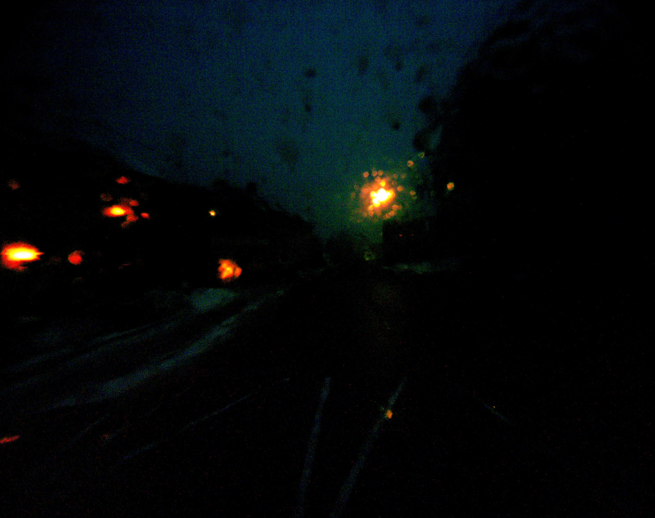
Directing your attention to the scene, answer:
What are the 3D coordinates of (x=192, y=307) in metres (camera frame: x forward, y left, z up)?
(8.39, 4.97, -1.67)

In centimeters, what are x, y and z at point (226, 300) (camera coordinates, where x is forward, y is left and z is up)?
(903, 401, -151)

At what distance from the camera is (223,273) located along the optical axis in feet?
53.2

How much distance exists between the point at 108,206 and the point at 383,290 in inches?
619

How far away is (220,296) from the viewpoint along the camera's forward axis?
9299 mm

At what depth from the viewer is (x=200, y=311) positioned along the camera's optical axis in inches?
282

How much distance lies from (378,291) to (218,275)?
35.8 ft

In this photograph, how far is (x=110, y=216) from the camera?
12606mm

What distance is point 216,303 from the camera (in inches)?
343

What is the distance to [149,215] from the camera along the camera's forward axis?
1315 centimetres

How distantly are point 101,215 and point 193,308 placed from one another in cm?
898

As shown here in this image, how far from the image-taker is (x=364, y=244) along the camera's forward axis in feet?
242

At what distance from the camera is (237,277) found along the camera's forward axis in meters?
17.4

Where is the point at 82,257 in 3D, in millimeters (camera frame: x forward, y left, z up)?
(11115, 11922, 175)

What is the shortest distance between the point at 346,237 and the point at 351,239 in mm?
1540

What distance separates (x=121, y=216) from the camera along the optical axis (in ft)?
44.1
